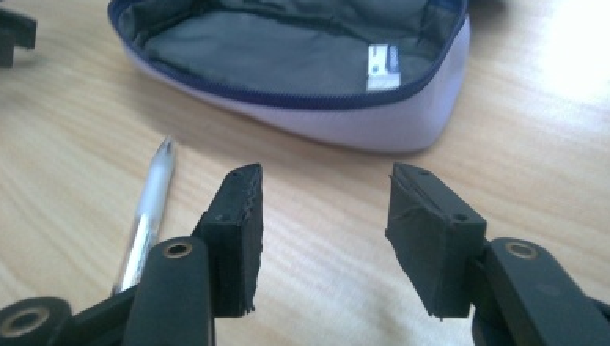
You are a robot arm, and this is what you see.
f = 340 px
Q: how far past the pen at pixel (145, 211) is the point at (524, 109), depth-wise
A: 2.8 cm.
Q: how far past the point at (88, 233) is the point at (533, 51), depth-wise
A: 5.4 cm.
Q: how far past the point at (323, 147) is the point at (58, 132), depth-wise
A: 3.1 cm.
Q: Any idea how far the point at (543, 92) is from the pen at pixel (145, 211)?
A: 21.7 cm.
